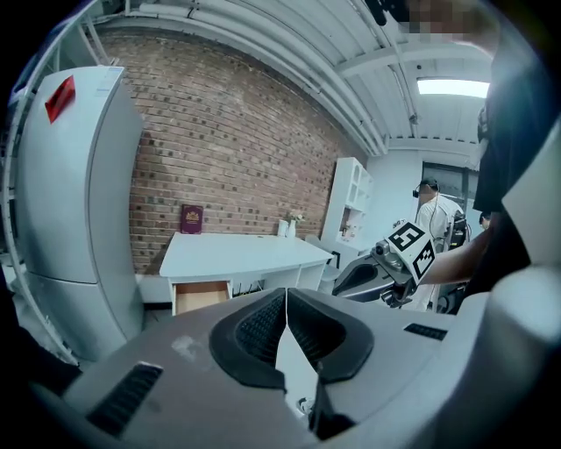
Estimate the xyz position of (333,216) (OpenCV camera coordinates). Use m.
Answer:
(0.695, -0.108, 1.766)

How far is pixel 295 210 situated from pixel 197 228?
3.219ft

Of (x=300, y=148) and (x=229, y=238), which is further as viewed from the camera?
(x=300, y=148)

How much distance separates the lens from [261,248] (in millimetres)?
1000

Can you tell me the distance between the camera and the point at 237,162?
1042 mm

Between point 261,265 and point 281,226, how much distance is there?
0.679m

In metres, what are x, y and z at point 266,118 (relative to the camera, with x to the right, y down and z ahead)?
(-0.157, -1.010, 1.072)

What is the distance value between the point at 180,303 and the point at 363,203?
255.8cm

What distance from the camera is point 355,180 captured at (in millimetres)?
1731

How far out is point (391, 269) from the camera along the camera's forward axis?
18.6 cm

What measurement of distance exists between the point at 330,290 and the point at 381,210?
1.852 metres

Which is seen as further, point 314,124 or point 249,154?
point 314,124

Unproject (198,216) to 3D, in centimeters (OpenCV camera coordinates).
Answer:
(-65.4, -6.0, 92.3)

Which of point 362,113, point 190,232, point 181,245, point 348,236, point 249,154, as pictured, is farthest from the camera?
point 348,236

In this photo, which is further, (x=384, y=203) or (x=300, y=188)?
(x=384, y=203)

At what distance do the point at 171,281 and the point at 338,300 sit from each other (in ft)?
2.384

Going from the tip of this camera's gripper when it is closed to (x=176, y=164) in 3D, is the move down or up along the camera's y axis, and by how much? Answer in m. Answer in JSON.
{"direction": "up", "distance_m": 0.490}

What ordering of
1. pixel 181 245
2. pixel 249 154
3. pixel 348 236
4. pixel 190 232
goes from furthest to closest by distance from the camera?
1. pixel 348 236
2. pixel 249 154
3. pixel 190 232
4. pixel 181 245

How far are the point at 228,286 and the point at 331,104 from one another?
2.196 metres

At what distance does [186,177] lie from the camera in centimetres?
83.8

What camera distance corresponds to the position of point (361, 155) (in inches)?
90.16

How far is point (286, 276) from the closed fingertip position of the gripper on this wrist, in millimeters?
1068

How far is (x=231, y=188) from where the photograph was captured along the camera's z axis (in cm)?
107.2

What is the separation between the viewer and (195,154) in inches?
32.84

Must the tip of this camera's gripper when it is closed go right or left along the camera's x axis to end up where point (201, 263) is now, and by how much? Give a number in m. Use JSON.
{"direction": "left", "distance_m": 0.426}

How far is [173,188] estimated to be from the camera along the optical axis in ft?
2.619

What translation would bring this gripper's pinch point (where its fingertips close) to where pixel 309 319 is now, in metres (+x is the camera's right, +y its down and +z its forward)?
(0.008, 0.006, -0.039)
